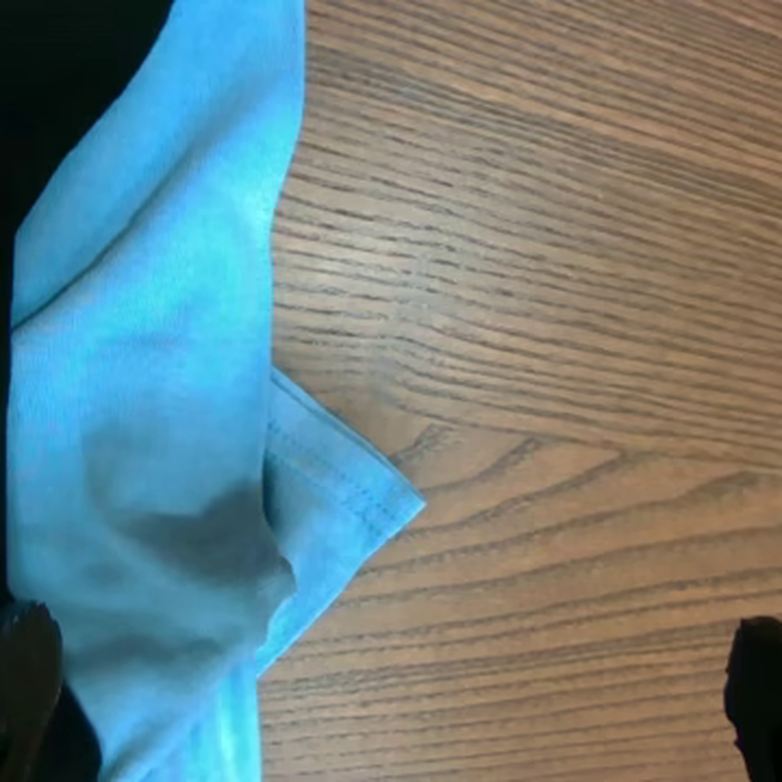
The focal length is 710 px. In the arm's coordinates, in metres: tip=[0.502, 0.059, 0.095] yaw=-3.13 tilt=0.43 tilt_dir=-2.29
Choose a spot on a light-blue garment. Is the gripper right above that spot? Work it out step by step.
Light-blue garment: at (205, 500)
Spot straight below the gripper: (290, 472)
Gap right in the picture ≈ -0.022 m
Gap up in the picture ≈ -0.004 m
Picture right, in the arm's axes = (cos(yaw), sin(yaw)) = (cos(-3.13), sin(-3.13)) = (-1.000, -0.012)
Picture up, in the arm's axes = (-sin(yaw), cos(yaw)) = (0.012, -1.000)
Move = gap right × picture right + gap up × picture up = -0.022 × (-1.000, -0.012) + (-0.004) × (0.012, -1.000) = (0.022, 0.004) m
New position = tip + move = (0.502, 0.059) + (0.022, 0.004) = (0.524, 0.063) m
Length of the move = √(0.022² + 0.004²) = 0.022 m
Lined up (within 0.02 m)? 0.022 ≥ 0.02, so no
